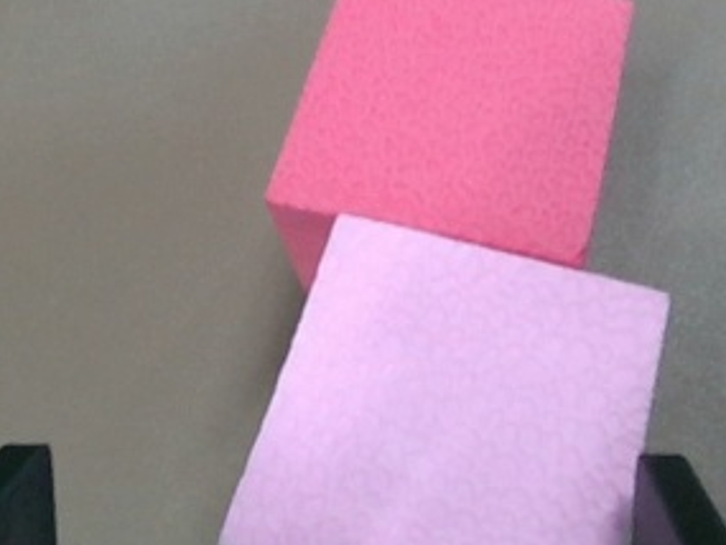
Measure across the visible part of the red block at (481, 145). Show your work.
Actual size ~ 6.1 cm
Edges: (292, 117), (605, 164)
Size in pixels = sqrt((605 - 292)**2 + (164 - 117)**2) = 317 px
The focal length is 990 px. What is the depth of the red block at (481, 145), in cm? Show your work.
Distance from the camera = focal length * actual size / size in pixels = 990 * 6.1 / 317 = 19.1 cm
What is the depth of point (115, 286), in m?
0.244
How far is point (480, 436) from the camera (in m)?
0.159
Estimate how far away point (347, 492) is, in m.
0.157
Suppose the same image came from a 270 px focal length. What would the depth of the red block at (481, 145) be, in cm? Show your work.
Distance from the camera = focal length * actual size / size in pixels = 270 * 6.1 / 317 = 5.2 cm
